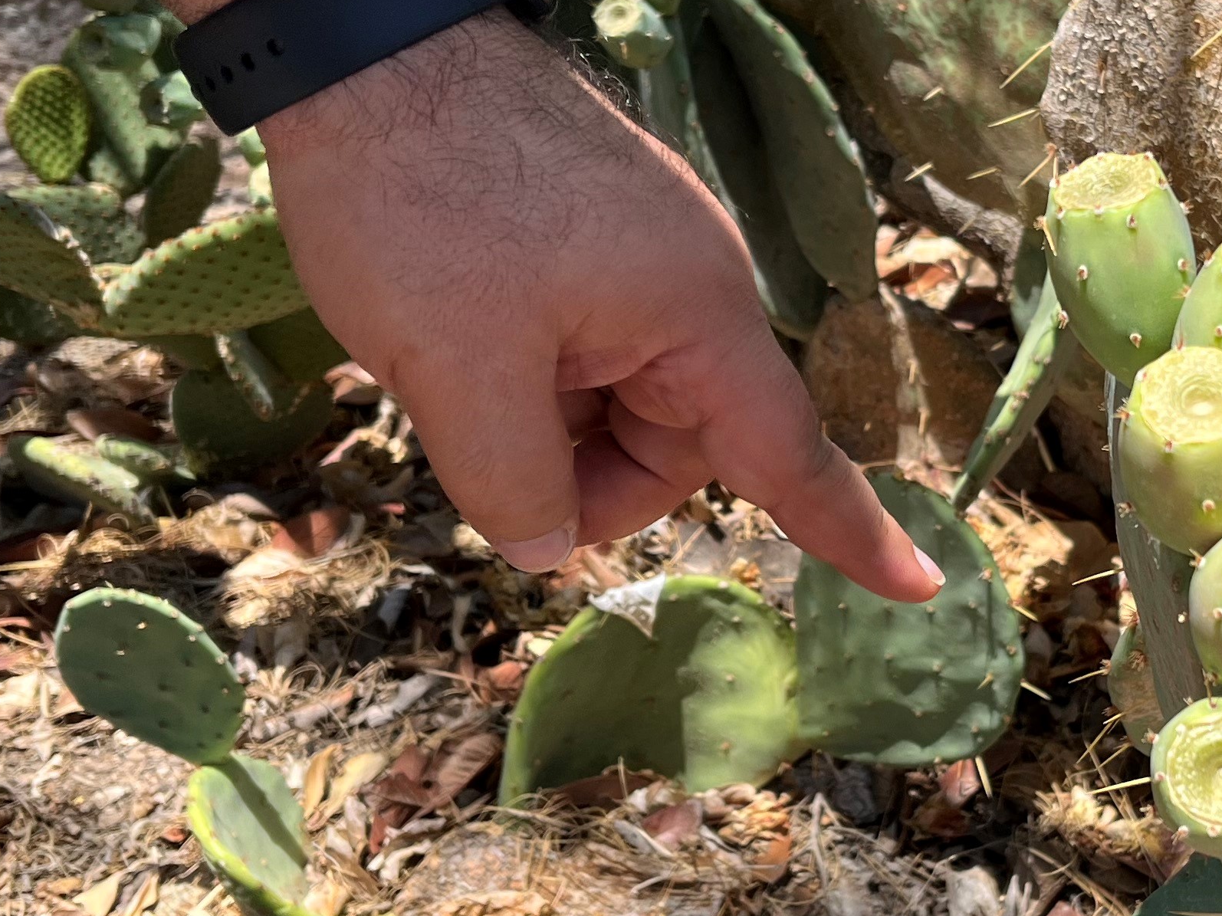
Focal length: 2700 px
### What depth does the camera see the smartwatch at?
approx. 58.1cm

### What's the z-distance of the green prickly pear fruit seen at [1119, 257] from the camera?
approx. 62.8cm

